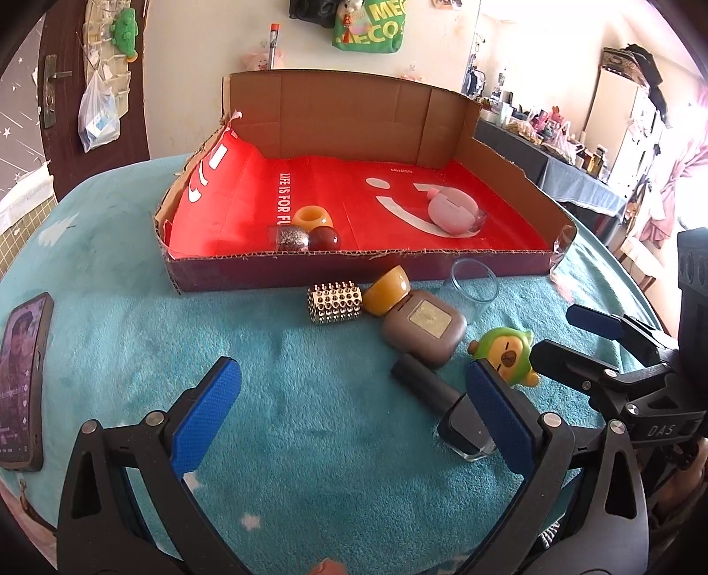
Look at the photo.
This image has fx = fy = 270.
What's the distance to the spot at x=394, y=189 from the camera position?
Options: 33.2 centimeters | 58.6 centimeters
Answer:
33.2 centimeters
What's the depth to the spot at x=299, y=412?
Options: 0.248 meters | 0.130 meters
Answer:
0.130 meters
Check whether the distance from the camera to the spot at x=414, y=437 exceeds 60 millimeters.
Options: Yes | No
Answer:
Yes
